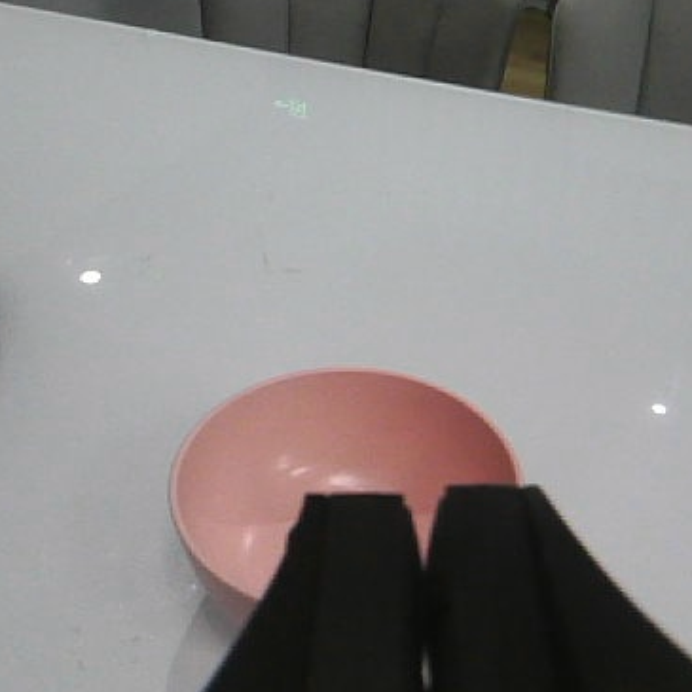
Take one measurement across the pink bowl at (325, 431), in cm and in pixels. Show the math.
True size ≈ 13.5 cm
Edge pixels: (176, 520), (486, 419)
Size in pixels = sqrt((486 - 176)^2 + (520 - 419)^2) = 326 px
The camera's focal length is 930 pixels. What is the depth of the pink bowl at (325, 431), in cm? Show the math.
Depth = focal length * true size / size in pixels = 930 * 13.5 / 326 = 38.5 cm
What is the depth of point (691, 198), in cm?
73.9
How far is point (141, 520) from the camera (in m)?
0.408
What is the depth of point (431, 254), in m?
0.630
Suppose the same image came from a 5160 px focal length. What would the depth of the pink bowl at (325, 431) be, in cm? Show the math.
Depth = focal length * true size / size in pixels = 5160 * 13.5 / 326 = 213.7 cm
